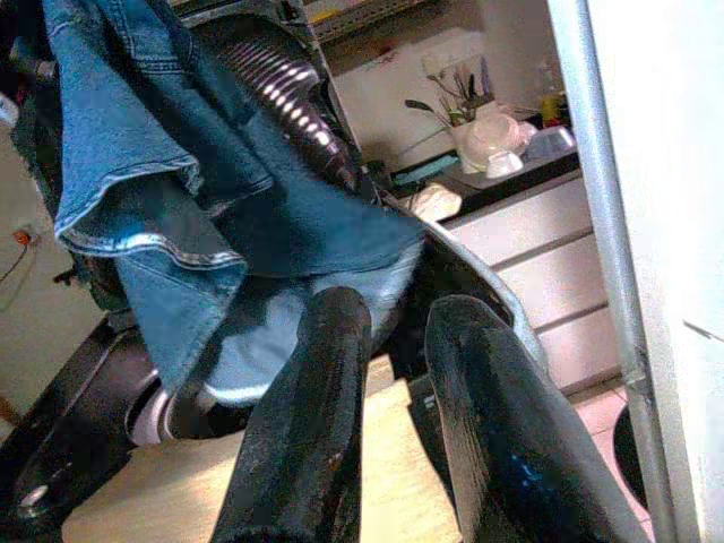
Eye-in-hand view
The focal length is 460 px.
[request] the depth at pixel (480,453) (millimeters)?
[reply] 63 millimeters
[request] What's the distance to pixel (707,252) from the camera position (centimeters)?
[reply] 26.2 centimeters
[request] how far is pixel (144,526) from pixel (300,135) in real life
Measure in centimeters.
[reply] 49.8 centimeters
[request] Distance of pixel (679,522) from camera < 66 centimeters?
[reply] Yes
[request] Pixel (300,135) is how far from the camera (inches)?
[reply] 25.7 inches
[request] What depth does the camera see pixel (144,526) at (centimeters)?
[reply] 40.7 centimeters
